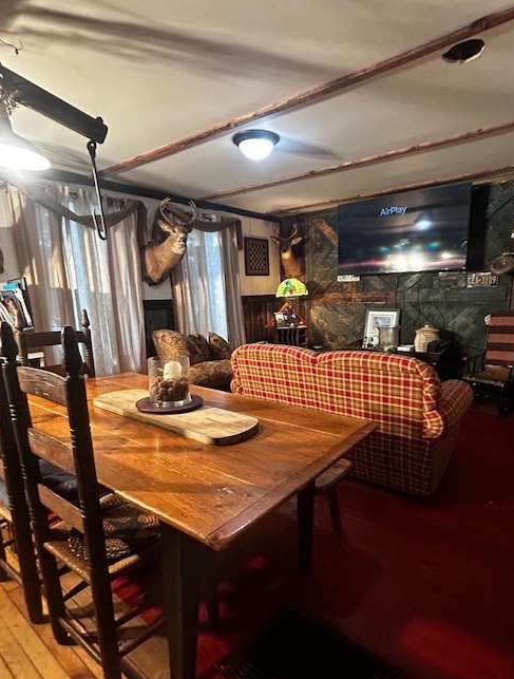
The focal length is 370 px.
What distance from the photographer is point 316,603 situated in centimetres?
152

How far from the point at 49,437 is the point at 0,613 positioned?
1.16 meters

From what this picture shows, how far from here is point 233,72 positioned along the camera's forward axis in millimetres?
2248

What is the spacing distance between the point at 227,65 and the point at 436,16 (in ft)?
3.44

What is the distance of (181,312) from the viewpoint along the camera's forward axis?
4818mm

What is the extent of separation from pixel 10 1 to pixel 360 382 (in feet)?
7.69

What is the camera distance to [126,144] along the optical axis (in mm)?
3198

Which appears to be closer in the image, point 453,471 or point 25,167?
point 25,167

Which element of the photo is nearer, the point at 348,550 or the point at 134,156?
the point at 348,550

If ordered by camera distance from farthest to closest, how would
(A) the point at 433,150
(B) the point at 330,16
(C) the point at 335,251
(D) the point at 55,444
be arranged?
1. (C) the point at 335,251
2. (A) the point at 433,150
3. (B) the point at 330,16
4. (D) the point at 55,444

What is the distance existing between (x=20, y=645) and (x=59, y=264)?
3.16 metres

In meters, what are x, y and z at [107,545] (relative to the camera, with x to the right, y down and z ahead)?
(-0.54, 0.75, 1.31)

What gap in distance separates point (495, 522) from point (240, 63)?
2935 millimetres

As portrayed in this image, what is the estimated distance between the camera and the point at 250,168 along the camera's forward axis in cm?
387

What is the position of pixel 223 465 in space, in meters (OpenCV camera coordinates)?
(-0.11, 0.42, 1.20)

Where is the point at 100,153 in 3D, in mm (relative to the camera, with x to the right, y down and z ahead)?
(-1342, -1577, 3438)

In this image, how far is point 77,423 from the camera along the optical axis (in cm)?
98

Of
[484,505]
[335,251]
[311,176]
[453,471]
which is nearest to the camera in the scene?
[484,505]

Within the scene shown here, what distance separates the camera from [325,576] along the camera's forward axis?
5.51 feet

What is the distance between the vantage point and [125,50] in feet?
6.66

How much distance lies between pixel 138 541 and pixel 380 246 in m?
4.68

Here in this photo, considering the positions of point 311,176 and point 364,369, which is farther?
point 311,176

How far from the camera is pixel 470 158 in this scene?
3.73 meters
